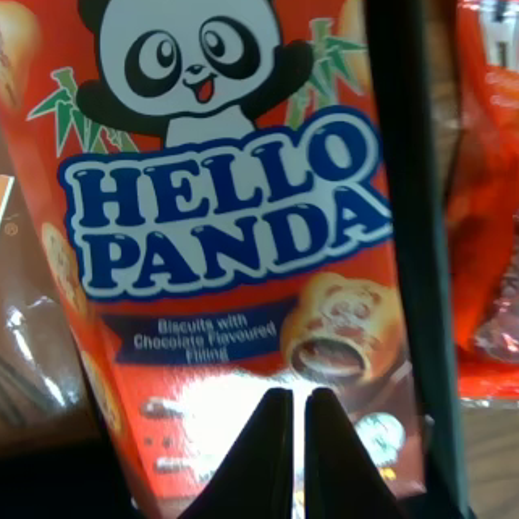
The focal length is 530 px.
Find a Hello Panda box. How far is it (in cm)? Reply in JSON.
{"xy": [172, 49], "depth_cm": 8.5}
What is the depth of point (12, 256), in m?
0.148
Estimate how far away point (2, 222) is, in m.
0.145
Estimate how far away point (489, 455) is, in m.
0.235
